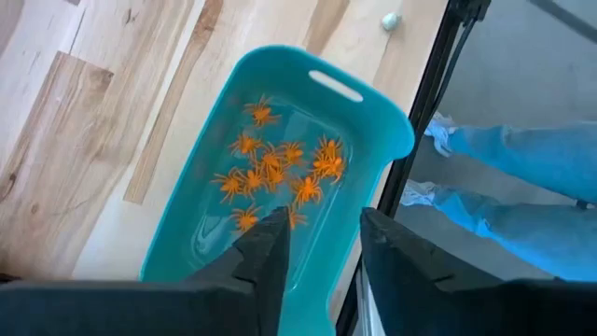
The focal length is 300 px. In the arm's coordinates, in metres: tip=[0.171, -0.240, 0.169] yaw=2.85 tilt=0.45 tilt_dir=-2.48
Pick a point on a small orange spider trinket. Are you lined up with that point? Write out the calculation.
Small orange spider trinket: pixel (305, 188)
Spot straight below the gripper: (261, 193)
Gap right in the image ≈ 0.042 m
Gap up in the image ≈ 0.004 m
Image right, in the arm's axes = (cos(yaw), sin(yaw)) = (cos(2.85), sin(2.85)) = (-0.958, 0.287)
Image up, in the arm's axes = (-sin(yaw), cos(yaw)) = (-0.287, -0.958)
Move = gap right · image right + gap up · image up = 0.042 · (-0.958, 0.287) + 0.004 · (-0.287, -0.958) = (-0.041, 0.008) m
Target = tip + move = (0.171, -0.240) + (-0.041, 0.008) = (0.130, -0.232) m
Distance to move = √((-0.041)² + 0.008²) = 0.042 m
Lined up (within 0.02 m)? 0.042 ≥ 0.02, so no
